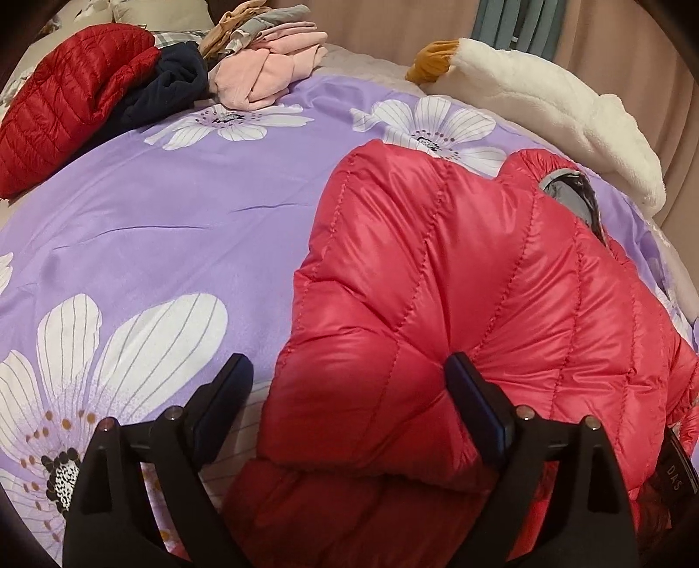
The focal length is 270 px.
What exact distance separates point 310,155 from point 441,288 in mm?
195

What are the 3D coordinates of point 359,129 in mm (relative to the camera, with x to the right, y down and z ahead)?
(10, -199, 302)

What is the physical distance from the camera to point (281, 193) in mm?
187

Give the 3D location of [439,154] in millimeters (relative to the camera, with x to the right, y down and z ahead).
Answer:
(106, -158, 285)

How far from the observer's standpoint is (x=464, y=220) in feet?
0.365

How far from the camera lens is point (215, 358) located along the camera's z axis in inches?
3.90

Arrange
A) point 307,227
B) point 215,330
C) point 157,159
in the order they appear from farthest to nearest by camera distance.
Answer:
point 157,159
point 307,227
point 215,330

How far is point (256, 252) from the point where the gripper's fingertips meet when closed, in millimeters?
76

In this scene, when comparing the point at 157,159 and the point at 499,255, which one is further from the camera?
the point at 157,159

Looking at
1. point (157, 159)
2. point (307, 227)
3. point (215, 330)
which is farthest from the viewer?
point (157, 159)

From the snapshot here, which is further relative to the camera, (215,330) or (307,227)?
(307,227)

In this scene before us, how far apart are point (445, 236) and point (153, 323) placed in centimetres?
14.3

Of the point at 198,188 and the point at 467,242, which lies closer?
the point at 467,242

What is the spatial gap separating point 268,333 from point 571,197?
1.126ft

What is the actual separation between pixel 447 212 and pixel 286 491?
129 millimetres

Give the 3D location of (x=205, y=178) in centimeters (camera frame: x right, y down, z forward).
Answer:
(-12.5, -9.1, 19.1)

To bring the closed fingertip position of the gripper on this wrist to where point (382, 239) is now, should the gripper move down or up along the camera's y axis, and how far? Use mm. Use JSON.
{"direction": "up", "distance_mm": 54}

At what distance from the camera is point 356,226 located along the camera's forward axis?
0.113 meters

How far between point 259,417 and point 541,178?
0.339 m

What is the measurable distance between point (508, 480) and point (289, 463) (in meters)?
0.065

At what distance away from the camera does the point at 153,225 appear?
0.476 feet

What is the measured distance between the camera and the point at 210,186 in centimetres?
18.3

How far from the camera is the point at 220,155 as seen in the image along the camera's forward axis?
0.221 metres

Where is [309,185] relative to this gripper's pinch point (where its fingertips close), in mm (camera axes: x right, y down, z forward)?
(-33, -112, 68)

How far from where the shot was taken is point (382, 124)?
0.923 ft

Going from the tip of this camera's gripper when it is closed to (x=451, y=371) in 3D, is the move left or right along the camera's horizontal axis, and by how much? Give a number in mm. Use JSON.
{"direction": "right", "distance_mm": 38}

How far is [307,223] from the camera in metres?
0.168
